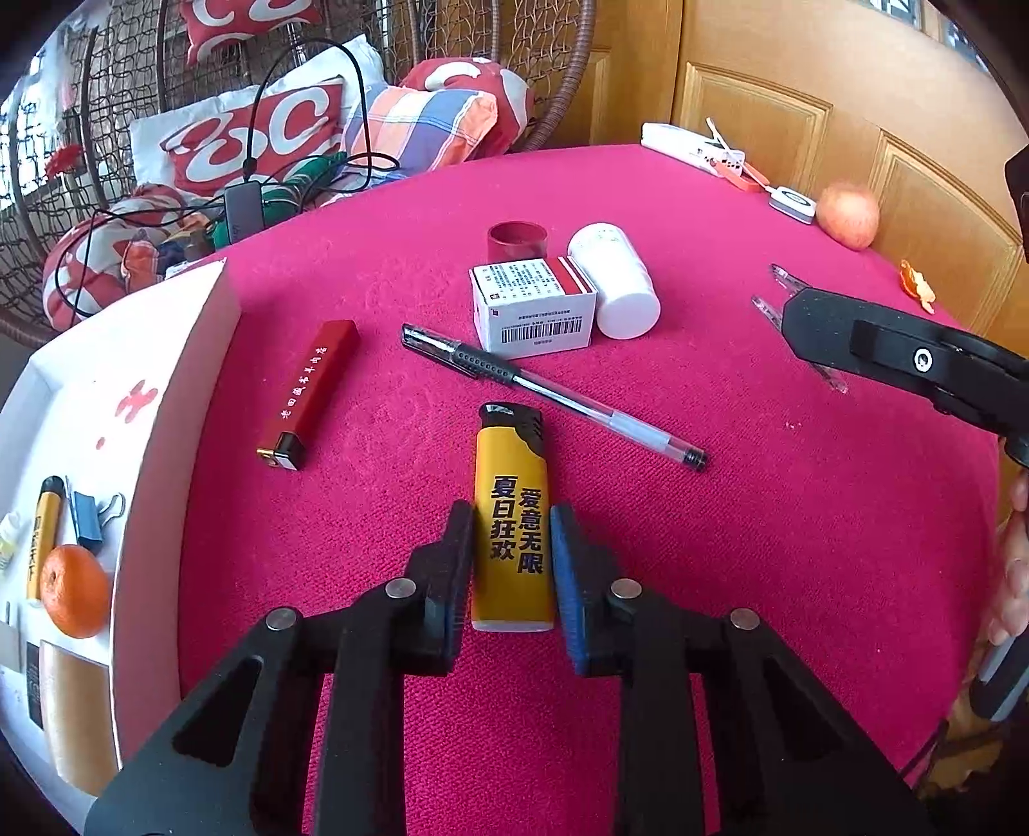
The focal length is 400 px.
### If the yellow lighter at pixel x=512, y=515 and the red lighter at pixel x=309, y=393 were packed in a box in reverse order from how the photo shows them, which side would the yellow lighter at pixel x=512, y=515 be on, right or left?
left

### If a laser pointer held at the red lighter at pixel x=309, y=393 put its dot on the white bottle at pixel x=618, y=280, in which direction across the image was it shining, right or left?
right

### Suppose the photo is turned upside down. Does the red cup end up nearer the bottom than the red lighter at pixel x=309, y=393?
yes

### When a scanner sweeps this picture from top to bottom, does it reach the white bottle at pixel x=618, y=280 later than the yellow lighter at pixel x=512, y=515?
no

